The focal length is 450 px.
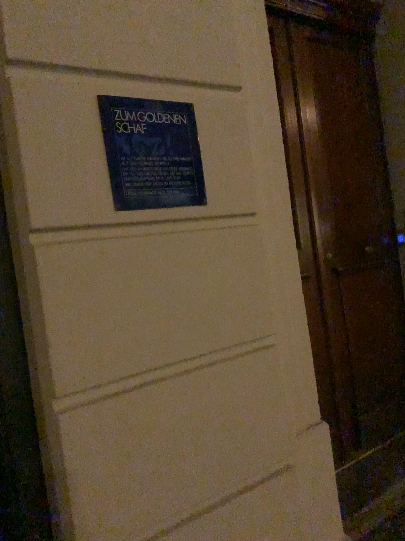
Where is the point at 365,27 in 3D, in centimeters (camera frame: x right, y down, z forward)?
(97, -140, 265)

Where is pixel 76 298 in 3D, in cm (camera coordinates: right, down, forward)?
(-29, 8, 103)

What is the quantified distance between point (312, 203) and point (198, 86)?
1.30 metres

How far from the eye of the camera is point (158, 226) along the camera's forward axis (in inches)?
46.1

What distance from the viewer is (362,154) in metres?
2.71

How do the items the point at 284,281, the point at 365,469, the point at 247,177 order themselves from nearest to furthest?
the point at 247,177
the point at 284,281
the point at 365,469

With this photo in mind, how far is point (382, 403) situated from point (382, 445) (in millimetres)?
247

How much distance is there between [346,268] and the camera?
8.30 feet

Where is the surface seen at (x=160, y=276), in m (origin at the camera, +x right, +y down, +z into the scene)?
(-0.11, 0.03, 1.16)

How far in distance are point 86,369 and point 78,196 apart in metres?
0.40

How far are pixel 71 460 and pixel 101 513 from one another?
150 mm

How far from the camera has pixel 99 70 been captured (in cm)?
110

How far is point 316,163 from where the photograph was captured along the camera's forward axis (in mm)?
2438

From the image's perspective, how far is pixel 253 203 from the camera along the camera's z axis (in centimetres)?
137

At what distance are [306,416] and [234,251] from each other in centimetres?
65

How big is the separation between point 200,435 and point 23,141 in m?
0.85

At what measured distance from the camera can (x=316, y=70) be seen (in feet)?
8.19

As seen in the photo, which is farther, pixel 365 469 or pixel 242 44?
pixel 365 469

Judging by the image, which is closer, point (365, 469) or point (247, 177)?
point (247, 177)

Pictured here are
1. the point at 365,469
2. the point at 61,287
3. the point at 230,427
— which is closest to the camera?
the point at 61,287

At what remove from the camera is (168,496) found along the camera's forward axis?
44.4 inches

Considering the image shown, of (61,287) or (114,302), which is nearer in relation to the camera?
(61,287)

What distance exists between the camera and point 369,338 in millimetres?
2582
